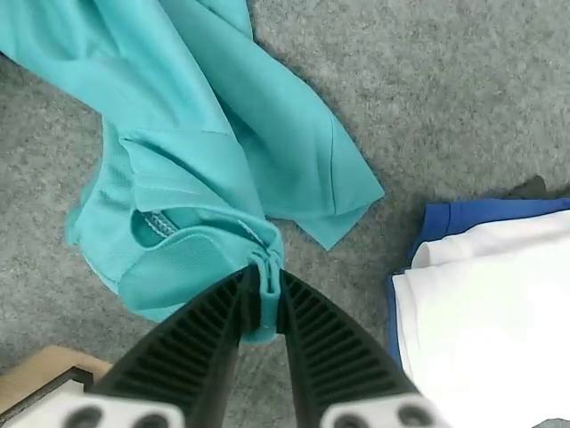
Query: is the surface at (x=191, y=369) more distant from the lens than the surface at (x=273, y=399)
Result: no
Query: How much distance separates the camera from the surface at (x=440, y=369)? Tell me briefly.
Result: Its depth is about 0.257 m.
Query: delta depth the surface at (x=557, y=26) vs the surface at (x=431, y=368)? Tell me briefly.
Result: My estimate is 0.047 m.
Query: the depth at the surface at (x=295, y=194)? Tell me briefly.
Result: That's 0.262 m.
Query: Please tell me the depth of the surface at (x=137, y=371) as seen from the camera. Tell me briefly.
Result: I'd estimate 0.085 m.
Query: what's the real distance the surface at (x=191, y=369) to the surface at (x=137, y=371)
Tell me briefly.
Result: Best guess: 0.011 m.
